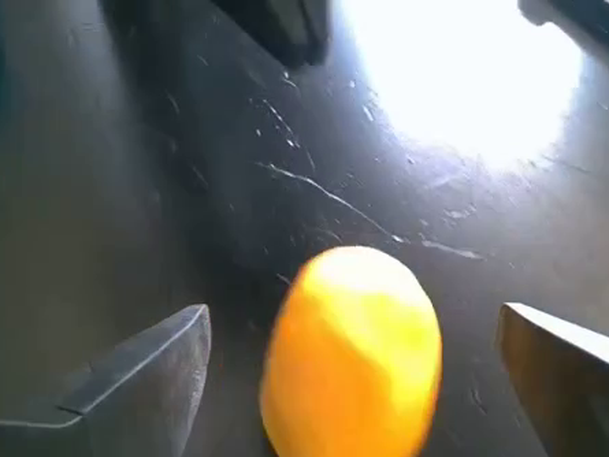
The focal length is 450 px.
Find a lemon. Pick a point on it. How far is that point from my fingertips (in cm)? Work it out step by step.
Where the fingertips would meet: pixel (363, 323), depth: about 10.9 cm
Lemon: pixel (349, 385), depth: about 11.6 cm
Ahead = object depth - fingertip depth = 11.6 - 10.9 = 0.7 cm
Right of the fingertips: about -0.3 cm
Down from the fingertips: about 1.7 cm
Total distance = sqrt(ahead^2 + right^2 + down^2) = sqrt(0.7^2 + (-0.3)^2 + 1.7^2) = 1.9 cm
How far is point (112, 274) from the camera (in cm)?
18.4
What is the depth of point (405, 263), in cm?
20.5
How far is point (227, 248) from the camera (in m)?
0.198
